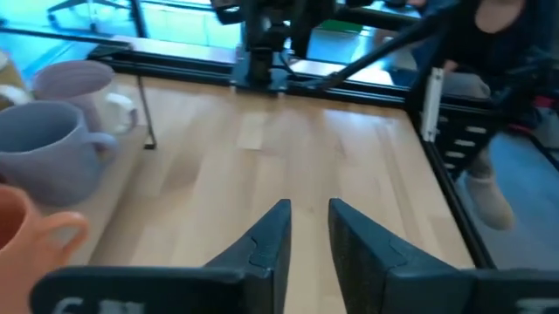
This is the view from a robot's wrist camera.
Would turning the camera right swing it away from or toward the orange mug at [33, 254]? away from
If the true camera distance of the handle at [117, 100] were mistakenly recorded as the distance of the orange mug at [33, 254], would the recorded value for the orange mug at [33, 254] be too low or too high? too high
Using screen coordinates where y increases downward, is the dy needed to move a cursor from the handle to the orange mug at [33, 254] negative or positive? positive
